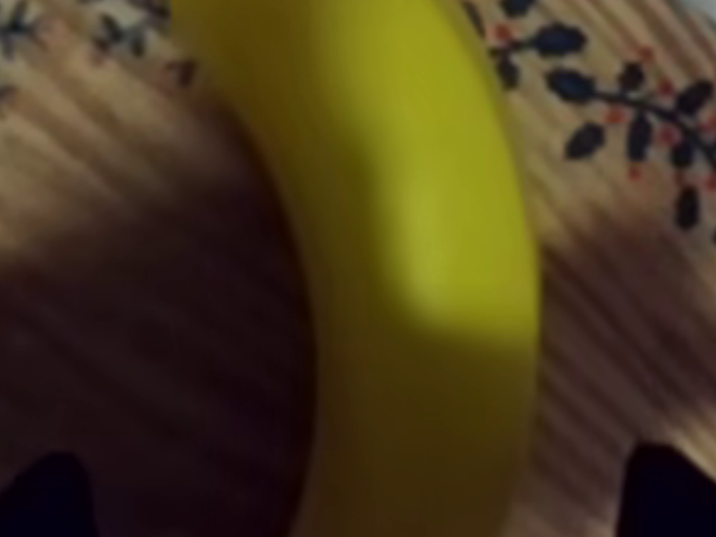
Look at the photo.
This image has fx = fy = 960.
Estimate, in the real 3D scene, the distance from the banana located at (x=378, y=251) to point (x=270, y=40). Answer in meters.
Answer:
Going straight from the banana located at (x=378, y=251) to point (x=270, y=40) covers 0.029 m.
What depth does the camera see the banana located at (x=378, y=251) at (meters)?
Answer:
Judging by eye, the banana located at (x=378, y=251) is 0.117 m from the camera.
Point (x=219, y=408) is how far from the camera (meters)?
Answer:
Point (x=219, y=408) is at a depth of 0.152 m.
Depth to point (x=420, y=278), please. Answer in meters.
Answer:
The distance from the camera to point (x=420, y=278) comes out to 0.117 m.
